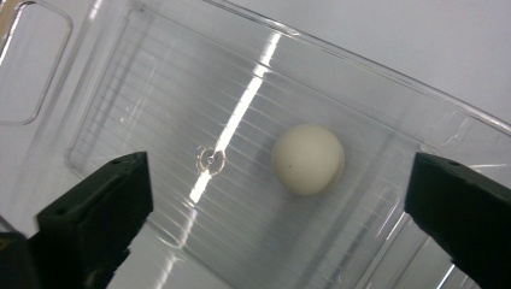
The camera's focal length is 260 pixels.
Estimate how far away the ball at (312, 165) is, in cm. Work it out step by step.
Real size ~ 4.1 cm
Opposite edges: (287, 132), (328, 185)
Size in pixels = sqrt((328 - 287)**2 + (185 - 132)**2) = 67 px
Distance = focal length * real size / size in pixels = 260 * 4.1 / 67 = 15.9 cm
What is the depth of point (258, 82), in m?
0.188
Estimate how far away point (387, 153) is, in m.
0.164
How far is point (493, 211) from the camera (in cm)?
6.2
